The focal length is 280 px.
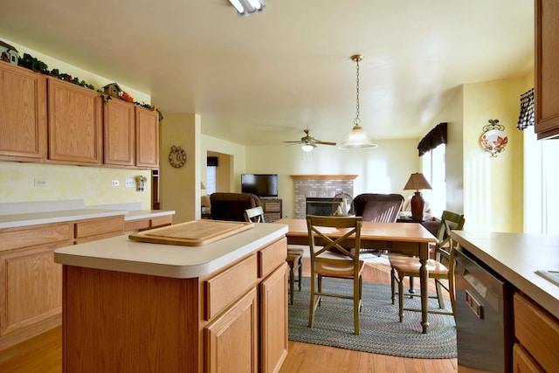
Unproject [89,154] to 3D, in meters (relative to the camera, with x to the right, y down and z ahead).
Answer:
(-1.86, -0.32, 2.73)

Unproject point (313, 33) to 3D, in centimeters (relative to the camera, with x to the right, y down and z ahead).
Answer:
(28, -126, 230)

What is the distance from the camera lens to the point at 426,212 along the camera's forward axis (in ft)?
17.9

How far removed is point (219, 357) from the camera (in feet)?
3.14

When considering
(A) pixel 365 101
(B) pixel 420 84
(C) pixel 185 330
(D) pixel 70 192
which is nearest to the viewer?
(C) pixel 185 330

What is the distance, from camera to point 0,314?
1.85 m

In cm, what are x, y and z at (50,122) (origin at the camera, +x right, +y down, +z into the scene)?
(-196, -55, 238)

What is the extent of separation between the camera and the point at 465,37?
7.72ft

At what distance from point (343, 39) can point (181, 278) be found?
7.70ft

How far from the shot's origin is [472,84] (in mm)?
3369

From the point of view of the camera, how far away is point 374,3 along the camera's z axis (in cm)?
192

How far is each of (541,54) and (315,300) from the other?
220 cm

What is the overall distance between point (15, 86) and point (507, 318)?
3259 millimetres

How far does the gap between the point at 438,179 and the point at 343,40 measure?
4.27 metres

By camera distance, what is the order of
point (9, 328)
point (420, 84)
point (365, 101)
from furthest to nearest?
1. point (365, 101)
2. point (420, 84)
3. point (9, 328)

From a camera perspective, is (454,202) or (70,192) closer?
(70,192)

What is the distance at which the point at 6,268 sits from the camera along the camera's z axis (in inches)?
73.7

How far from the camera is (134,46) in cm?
252

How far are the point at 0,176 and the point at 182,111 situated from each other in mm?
2865

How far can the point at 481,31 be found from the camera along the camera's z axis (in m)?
2.27

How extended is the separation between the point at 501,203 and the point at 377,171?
177 inches

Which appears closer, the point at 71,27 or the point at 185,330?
the point at 185,330

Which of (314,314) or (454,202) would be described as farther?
(454,202)
